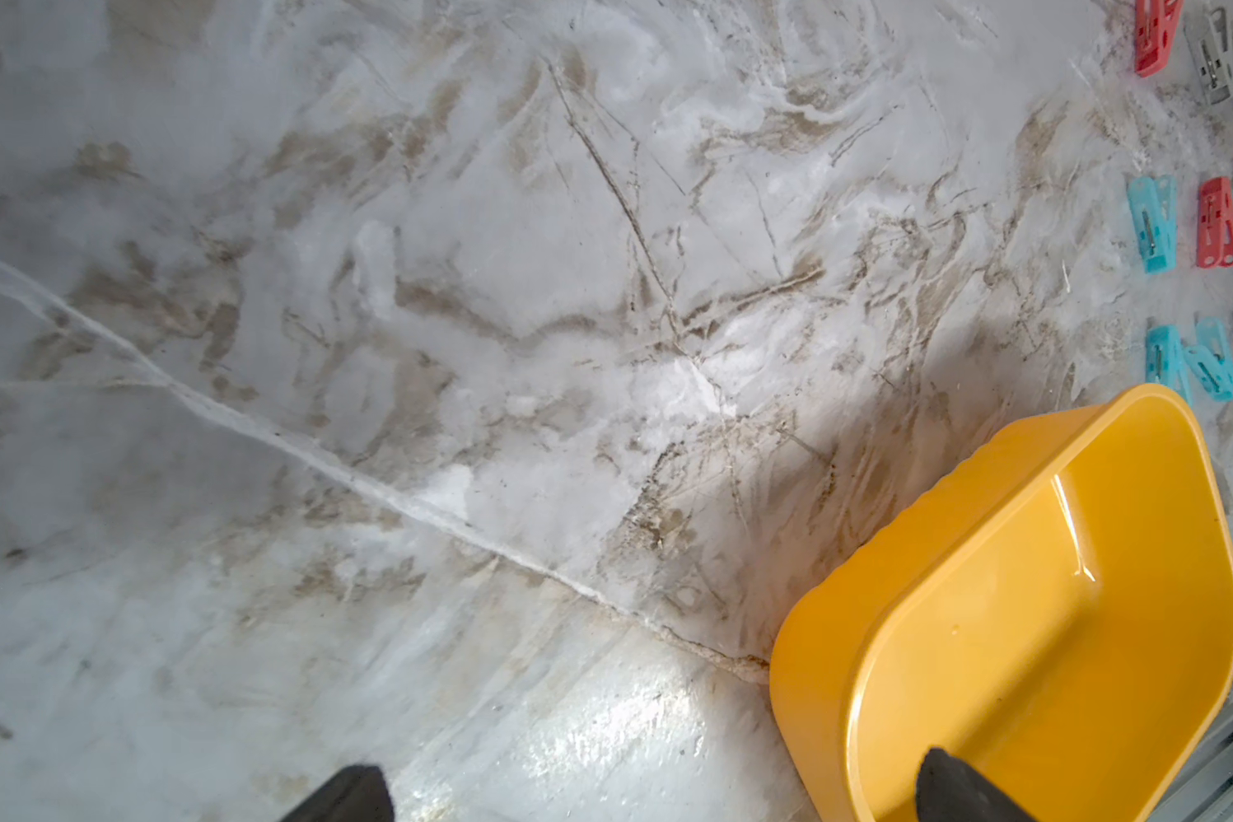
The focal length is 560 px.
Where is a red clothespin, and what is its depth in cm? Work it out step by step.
Pixel: (1216, 207)
Edges: (1218, 178), (1218, 266)
Span in pixels = 266 - 178 = 88 px
Actual span: about 5.7 cm
Distance = focal length * actual span / span in pixels = 560 * 5.7 / 88 = 36.3 cm
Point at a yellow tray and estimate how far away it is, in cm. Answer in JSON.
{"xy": [1023, 632], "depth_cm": 31.1}
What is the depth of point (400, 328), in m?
0.18
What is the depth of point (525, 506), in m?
0.20
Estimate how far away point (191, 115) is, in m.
0.16
